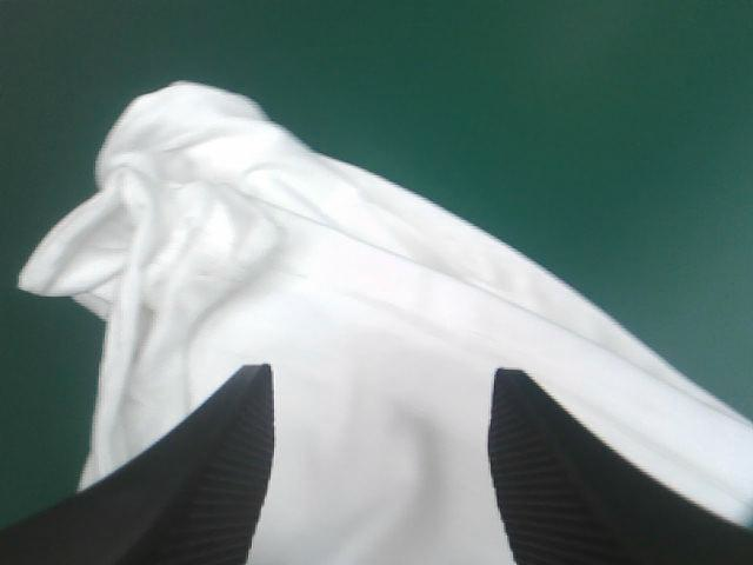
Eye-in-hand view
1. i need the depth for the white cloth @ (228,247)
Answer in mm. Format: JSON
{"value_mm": 262}
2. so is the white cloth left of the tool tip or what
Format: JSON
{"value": true}
